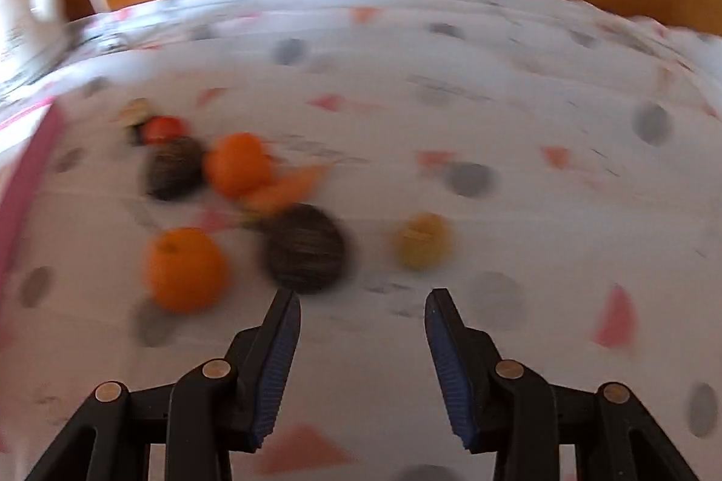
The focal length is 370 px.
Operator: is the small round tan fruit at (425, 242) thinner than 10 millimetres across
True or false?
Robot: false
Operator: Ranking the carrot and the small round tan fruit at (425, 242) by distance from the camera, which comes out farther?
Robot: carrot
Operator: What's the distance between the carrot at (297, 184) and the small round tan fruit at (425, 242), in millimetres? Roughly is fine. Digits only.
Robot: 76
